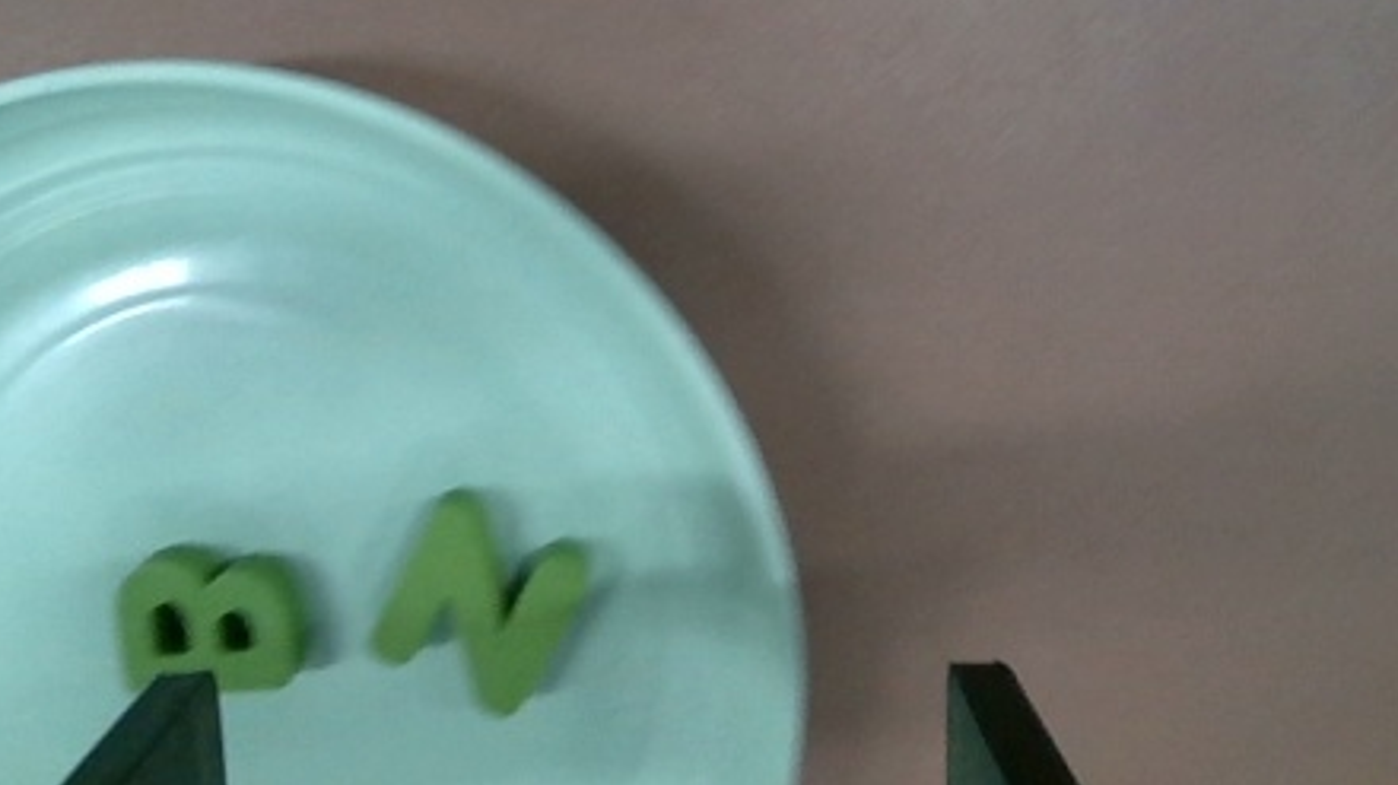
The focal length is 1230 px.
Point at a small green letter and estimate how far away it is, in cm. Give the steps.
Location: (198, 611)
Opposite edges: (119, 619), (303, 619)
Apparent span = 303 - 119 = 184 px
True span ≈ 3.3 cm
Distance = focal length × true span / apparent span = 1230 × 3.3 / 184 = 22.1 cm
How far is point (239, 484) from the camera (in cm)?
21.9
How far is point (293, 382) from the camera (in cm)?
21.6
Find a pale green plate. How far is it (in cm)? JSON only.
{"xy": [100, 319], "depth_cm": 21.6}
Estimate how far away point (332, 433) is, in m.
0.217
